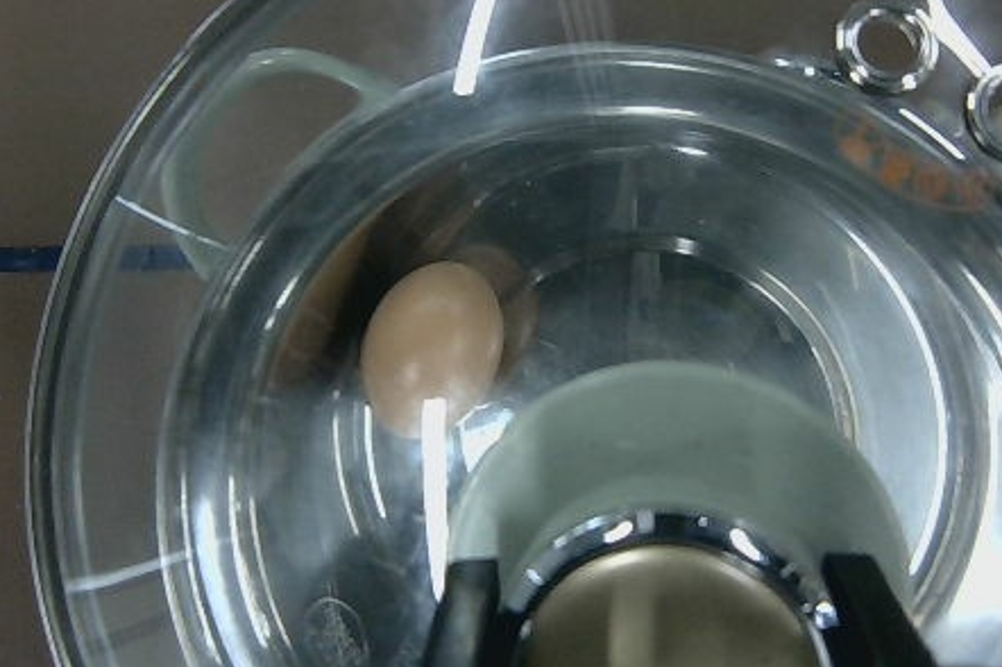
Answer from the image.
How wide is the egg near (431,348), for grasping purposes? 40 mm
